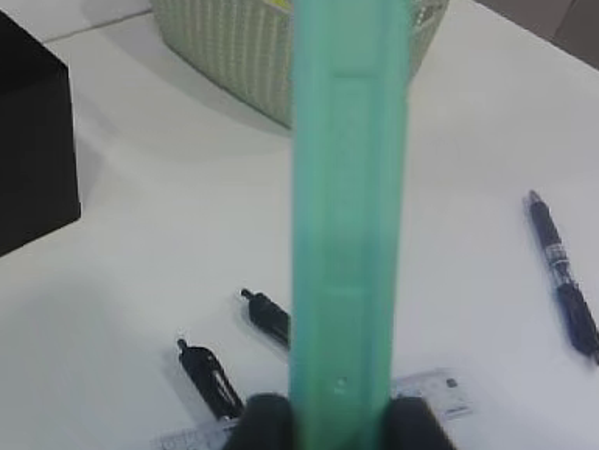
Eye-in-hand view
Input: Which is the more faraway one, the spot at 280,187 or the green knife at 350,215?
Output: spot at 280,187
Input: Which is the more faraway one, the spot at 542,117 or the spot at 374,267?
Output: spot at 542,117
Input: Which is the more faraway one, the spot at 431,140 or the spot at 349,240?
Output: spot at 431,140
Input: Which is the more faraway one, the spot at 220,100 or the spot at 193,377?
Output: spot at 220,100
